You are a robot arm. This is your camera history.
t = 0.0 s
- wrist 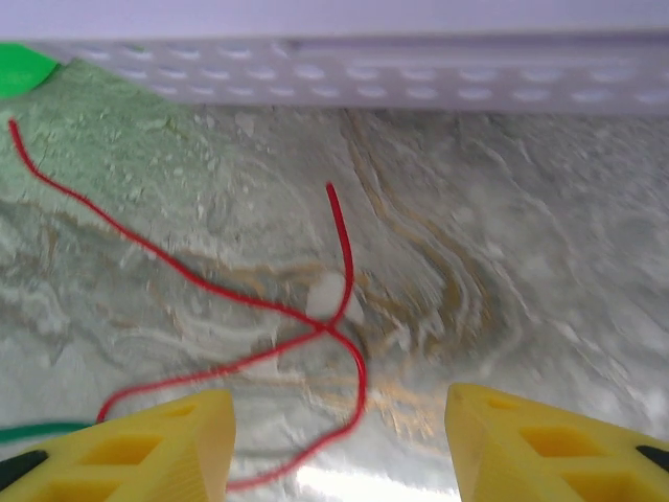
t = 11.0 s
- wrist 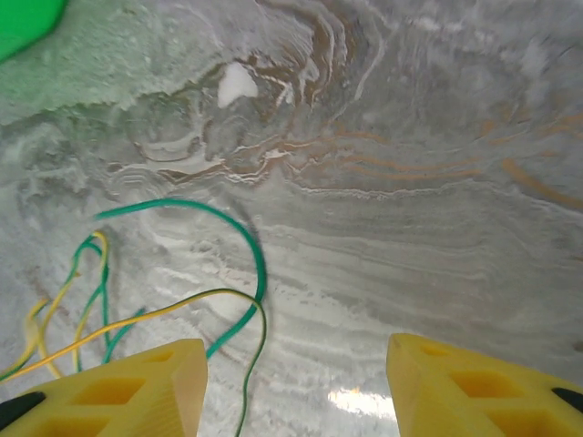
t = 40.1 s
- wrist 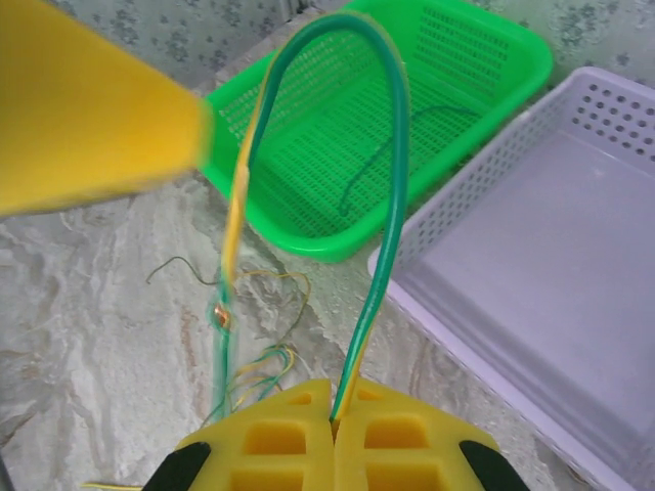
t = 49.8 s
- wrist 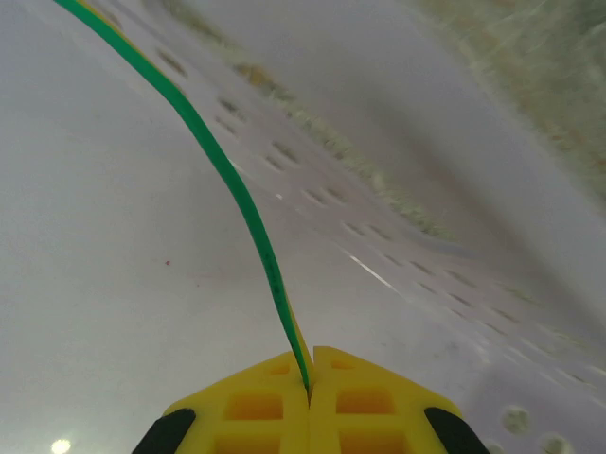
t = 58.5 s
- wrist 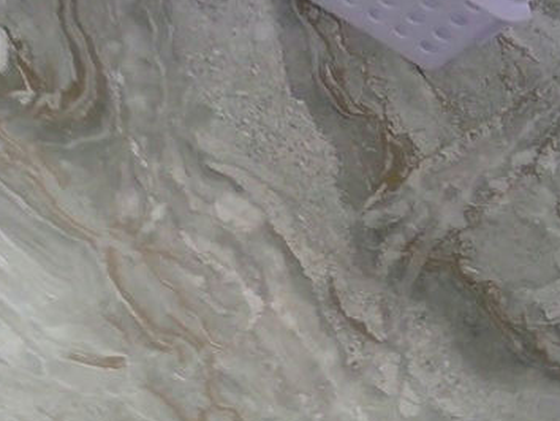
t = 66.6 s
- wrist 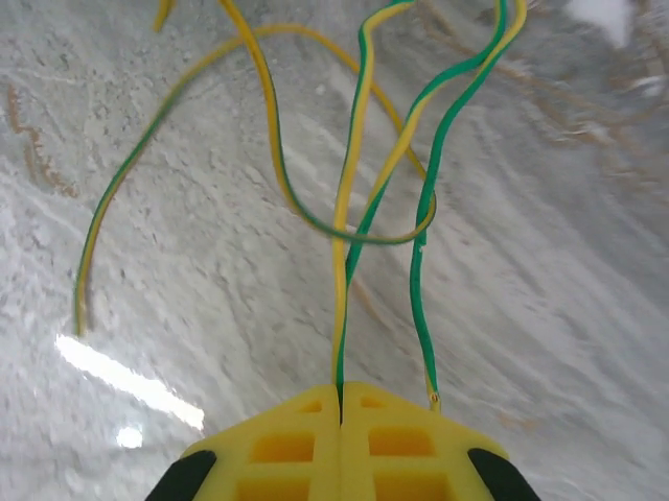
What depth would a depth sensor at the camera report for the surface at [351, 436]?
around 0.068 meters
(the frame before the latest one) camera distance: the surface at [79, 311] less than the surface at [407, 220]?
yes
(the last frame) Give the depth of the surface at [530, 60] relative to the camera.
around 0.120 meters
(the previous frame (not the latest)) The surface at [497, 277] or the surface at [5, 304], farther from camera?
the surface at [497, 277]
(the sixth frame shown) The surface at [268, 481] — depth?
around 0.059 meters
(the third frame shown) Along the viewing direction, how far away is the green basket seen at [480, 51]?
around 0.484 meters
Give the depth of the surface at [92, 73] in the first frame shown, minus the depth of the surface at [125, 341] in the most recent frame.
0.067 meters
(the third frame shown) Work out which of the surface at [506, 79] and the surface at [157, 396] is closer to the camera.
the surface at [157, 396]
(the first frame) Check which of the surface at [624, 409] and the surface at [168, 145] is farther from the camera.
the surface at [168, 145]
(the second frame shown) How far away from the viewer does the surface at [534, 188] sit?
around 0.092 meters
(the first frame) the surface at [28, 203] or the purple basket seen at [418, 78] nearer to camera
the purple basket seen at [418, 78]
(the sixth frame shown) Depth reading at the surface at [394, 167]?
around 0.117 meters
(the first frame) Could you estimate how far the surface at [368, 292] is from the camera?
around 0.145 meters
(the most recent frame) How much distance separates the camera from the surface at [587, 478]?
around 0.123 meters
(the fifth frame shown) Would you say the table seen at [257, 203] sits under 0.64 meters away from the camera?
yes
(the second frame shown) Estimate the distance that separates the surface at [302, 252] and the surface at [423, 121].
around 0.060 meters
